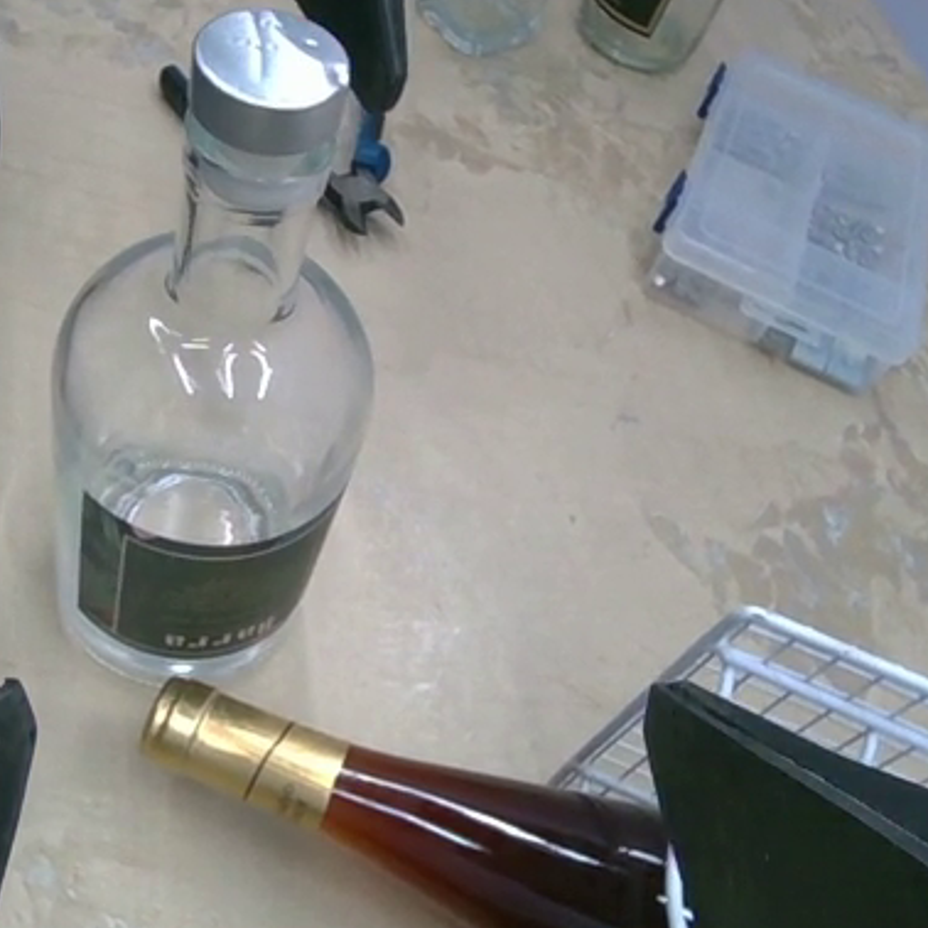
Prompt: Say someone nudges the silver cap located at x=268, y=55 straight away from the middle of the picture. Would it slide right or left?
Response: Left

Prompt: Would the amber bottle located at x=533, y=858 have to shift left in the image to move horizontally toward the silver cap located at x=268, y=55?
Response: Yes

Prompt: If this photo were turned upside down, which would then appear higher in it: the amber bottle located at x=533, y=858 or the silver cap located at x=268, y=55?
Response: The amber bottle

